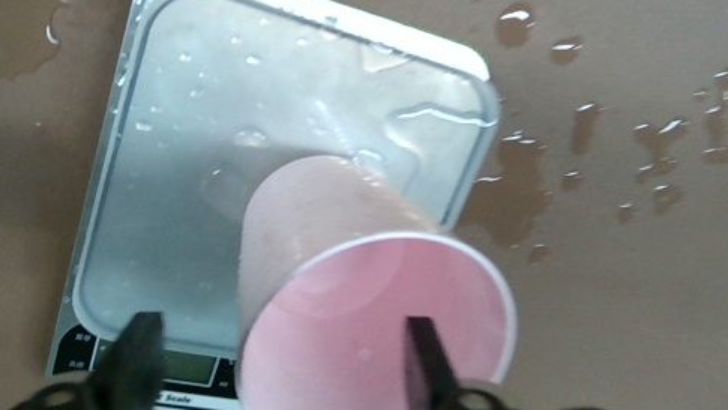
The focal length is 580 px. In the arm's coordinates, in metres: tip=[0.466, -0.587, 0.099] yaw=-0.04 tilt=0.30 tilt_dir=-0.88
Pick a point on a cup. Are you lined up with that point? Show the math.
Cup: pixel (306, 406)
Going straight down, the gripper lands at: (249, 208)
Gap right in the picture ≈ 0.007 m
Gap up in the picture ≈ -0.021 m
Picture right, in the arm's axes = (cos(yaw), sin(yaw)) = (cos(-0.04), sin(-0.04)) = (0.999, -0.040)
Picture up, in the arm's axes = (-sin(yaw), cos(yaw)) = (0.040, 0.999)
Move = gap right · picture right + gap up · picture up = 0.007 · (0.999, -0.040) + (-0.021) · (0.040, 0.999) = (0.006, -0.021) m
Target = tip + move = (0.466, -0.587) + (0.006, -0.021) = (0.472, -0.608) m
Length of the move = √(0.006² + (-0.021)²) = 0.022 m
Lined up (within 0.02 m)? 0.022 ≥ 0.02, so no
